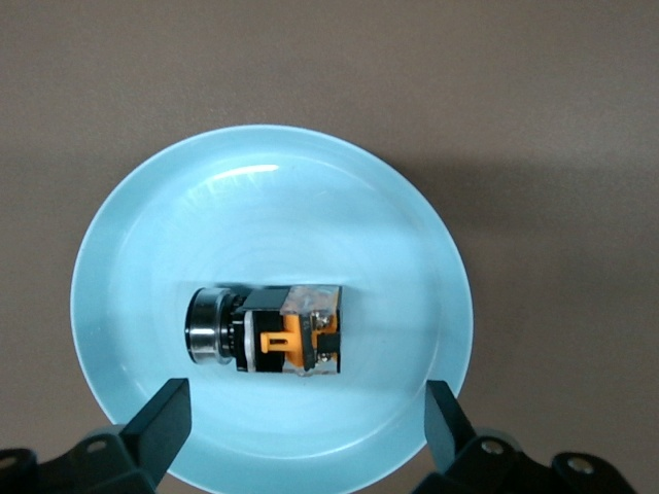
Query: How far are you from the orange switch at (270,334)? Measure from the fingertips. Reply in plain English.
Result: The distance separating the orange switch at (270,334) from the fingertips is 3.2 centimetres.
